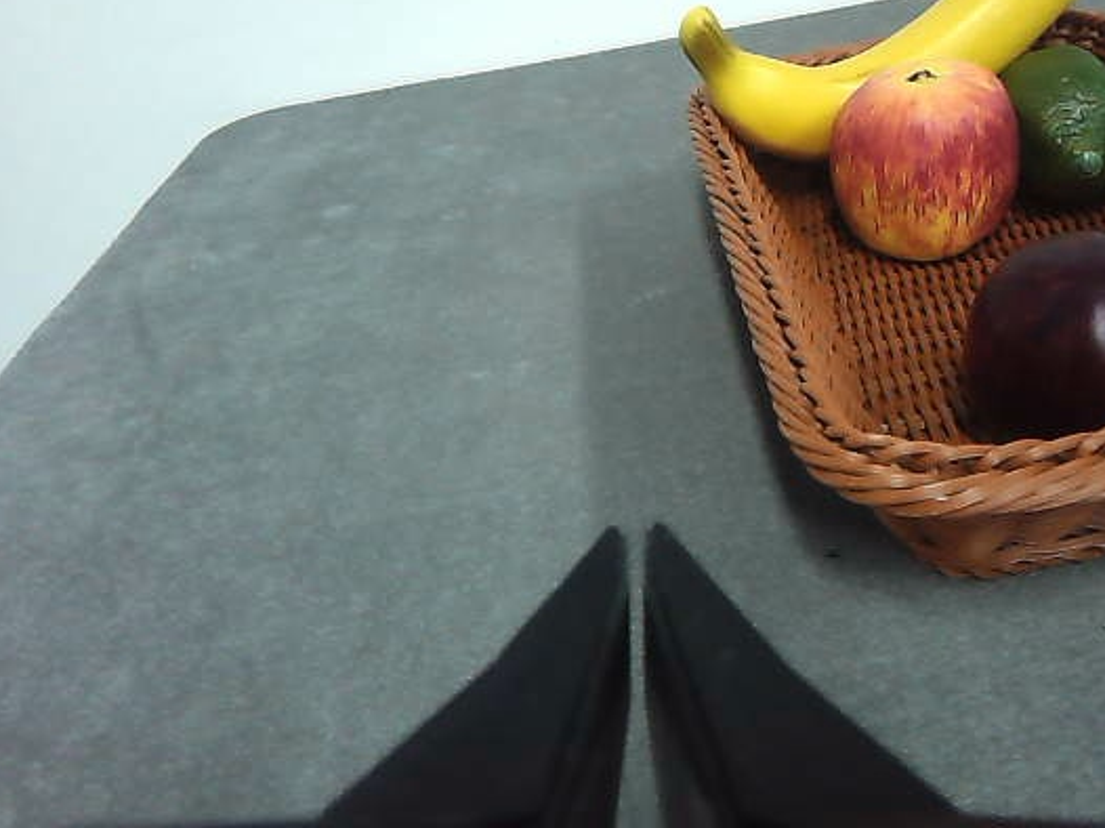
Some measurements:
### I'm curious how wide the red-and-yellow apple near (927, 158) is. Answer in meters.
Roughly 0.067 m

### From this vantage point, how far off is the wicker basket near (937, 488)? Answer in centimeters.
Roughly 20.6 cm

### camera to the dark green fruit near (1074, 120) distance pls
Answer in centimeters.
Roughly 36.0 cm

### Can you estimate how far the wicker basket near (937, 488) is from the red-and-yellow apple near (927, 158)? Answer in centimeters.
Roughly 16.8 cm

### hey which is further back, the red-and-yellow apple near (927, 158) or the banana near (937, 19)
The banana

